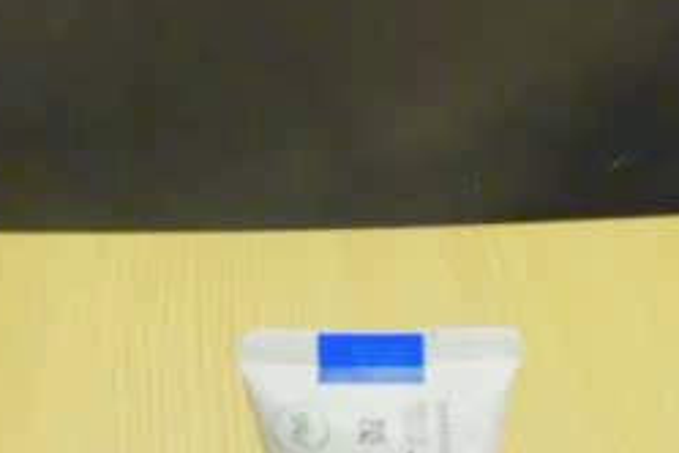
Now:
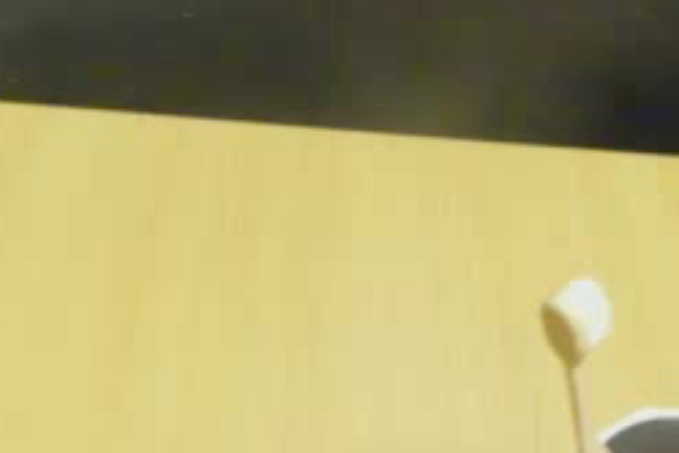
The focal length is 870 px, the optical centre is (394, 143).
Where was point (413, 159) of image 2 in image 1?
[114, 265]
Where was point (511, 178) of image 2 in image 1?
[237, 280]
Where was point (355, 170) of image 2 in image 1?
[43, 285]
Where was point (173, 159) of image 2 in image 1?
out of view
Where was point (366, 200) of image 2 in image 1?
[52, 325]
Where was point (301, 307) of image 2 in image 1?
out of view
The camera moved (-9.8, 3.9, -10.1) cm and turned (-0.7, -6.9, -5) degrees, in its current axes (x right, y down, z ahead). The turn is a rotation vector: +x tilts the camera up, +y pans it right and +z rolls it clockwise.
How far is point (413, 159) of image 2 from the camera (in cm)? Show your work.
Match in image 1: (114, 265)
Lens distortion: too large to triangulate
Depth ≈ 49.9 cm
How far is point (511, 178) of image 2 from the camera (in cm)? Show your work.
Match in image 1: (237, 280)
Lens distortion: too large to triangulate
Depth ≈ 49.7 cm
